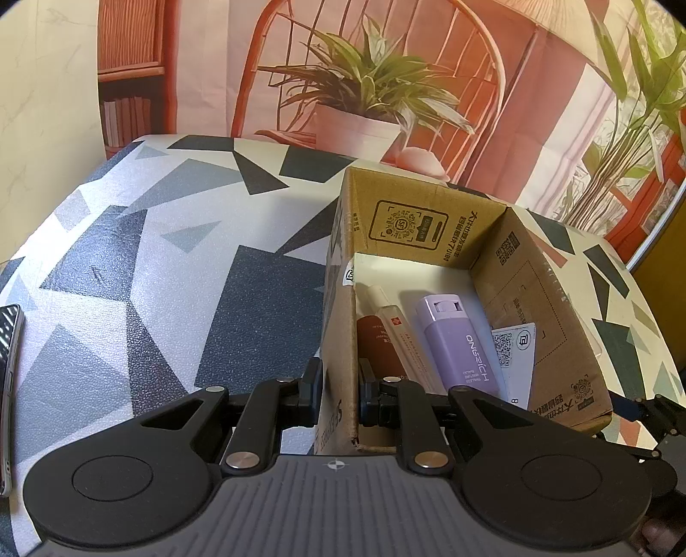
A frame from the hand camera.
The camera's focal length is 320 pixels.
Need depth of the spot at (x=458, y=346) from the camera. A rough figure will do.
Looks like 0.22 m.
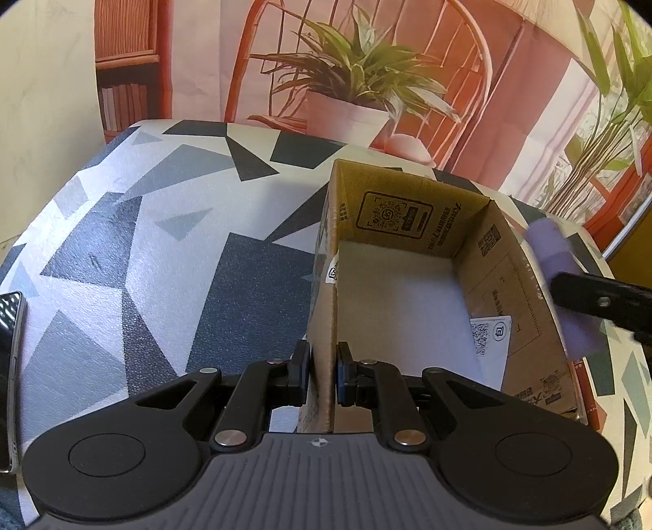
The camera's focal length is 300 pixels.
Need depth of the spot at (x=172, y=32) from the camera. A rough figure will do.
Looks like 0.32 m.
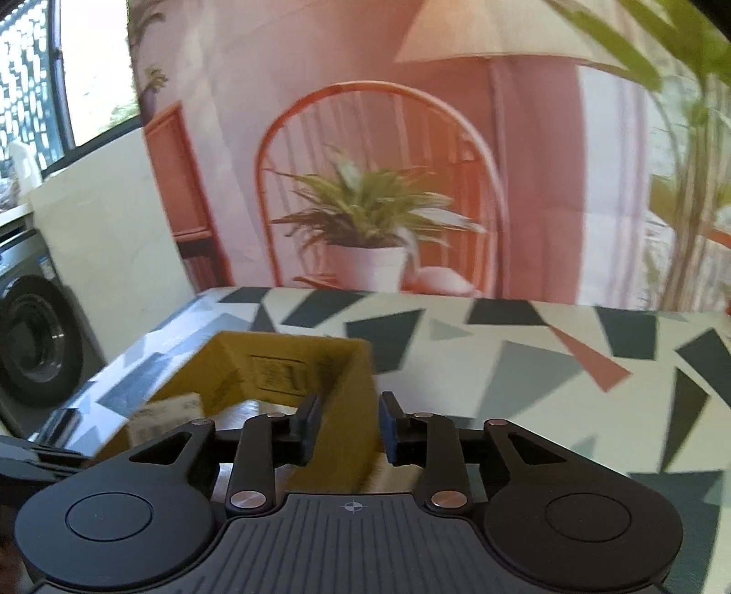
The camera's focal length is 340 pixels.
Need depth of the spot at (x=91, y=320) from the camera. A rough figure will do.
Looks like 1.19 m.
